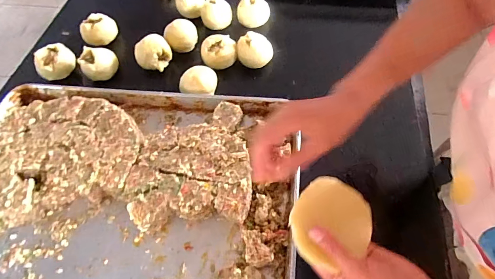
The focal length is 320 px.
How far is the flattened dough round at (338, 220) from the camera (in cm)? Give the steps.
Endpoints: (330, 176), (330, 271)
Physical size: about 10.9 cm
Size in the image = 271 - 176 = 95 px
Depth = focal length * physical size / size in the image = 320 * 10.9 / 95 = 36.7 cm
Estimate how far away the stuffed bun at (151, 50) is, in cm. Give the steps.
Endpoints: (133, 52), (172, 52)
Physical size: about 8.6 cm
Size in the image = 172 - 133 = 39 px
Depth = focal length * physical size / size in the image = 320 * 8.6 / 39 = 70.6 cm
